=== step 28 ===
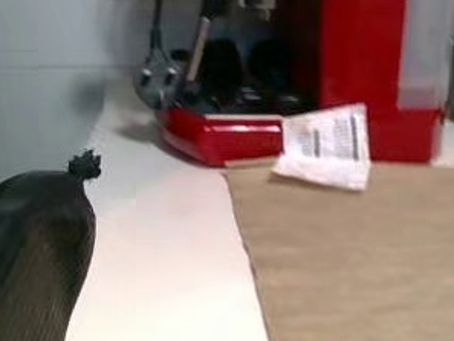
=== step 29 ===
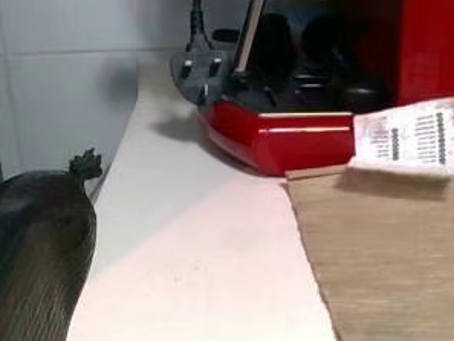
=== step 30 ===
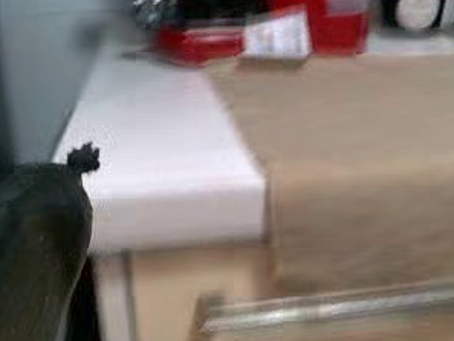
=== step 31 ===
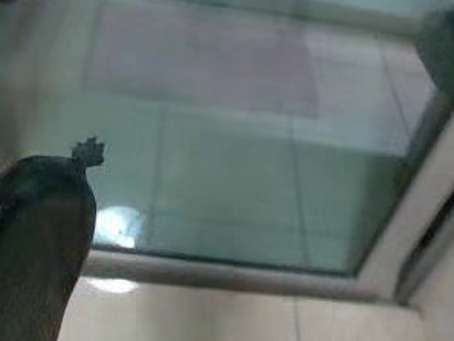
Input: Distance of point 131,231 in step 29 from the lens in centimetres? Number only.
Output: 36.8
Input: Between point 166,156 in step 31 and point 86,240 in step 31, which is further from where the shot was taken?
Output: point 166,156 in step 31
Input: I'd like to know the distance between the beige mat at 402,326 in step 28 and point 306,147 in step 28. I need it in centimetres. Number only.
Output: 23.4
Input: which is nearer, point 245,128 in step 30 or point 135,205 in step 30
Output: point 135,205 in step 30
